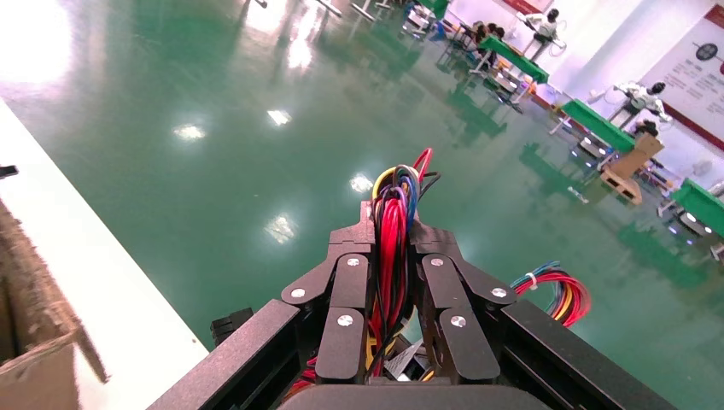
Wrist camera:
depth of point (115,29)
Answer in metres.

2.13 m

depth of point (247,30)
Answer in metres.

2.83 m

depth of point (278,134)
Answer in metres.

2.11 m

